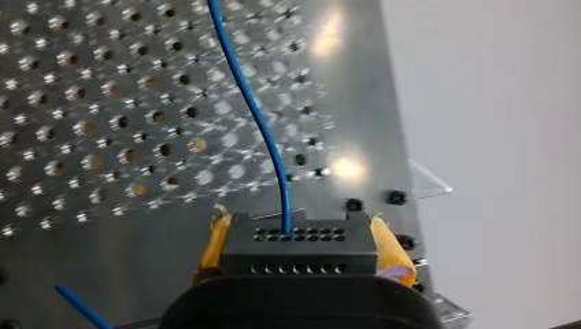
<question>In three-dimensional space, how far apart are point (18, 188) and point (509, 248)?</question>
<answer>It comes to 13.0 in.</answer>
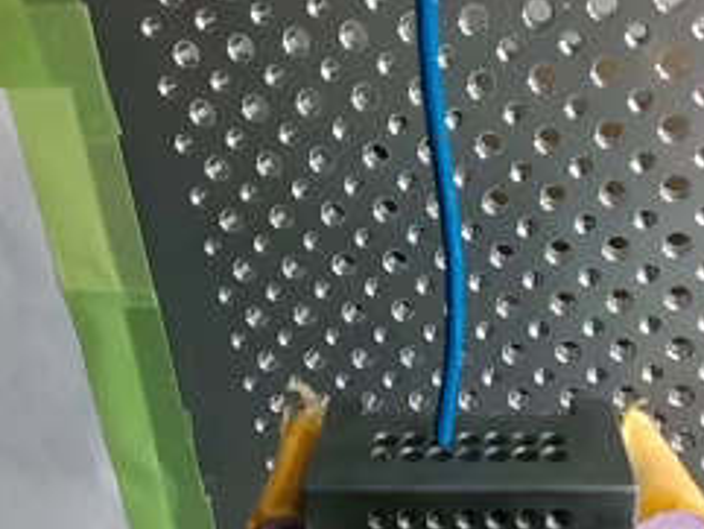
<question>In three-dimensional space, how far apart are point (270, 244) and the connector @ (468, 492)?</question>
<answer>It comes to 9.5 in.</answer>
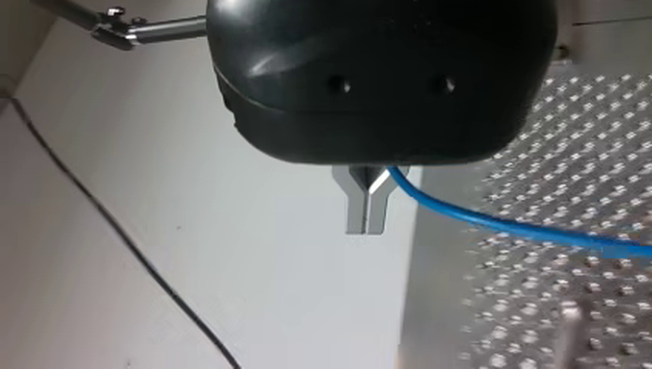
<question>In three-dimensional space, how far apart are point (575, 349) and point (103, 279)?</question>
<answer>It comes to 18.2 in.</answer>
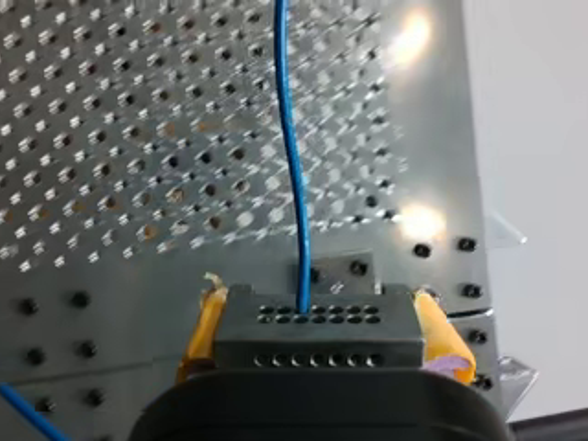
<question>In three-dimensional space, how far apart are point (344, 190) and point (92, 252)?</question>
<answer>It comes to 6.2 in.</answer>
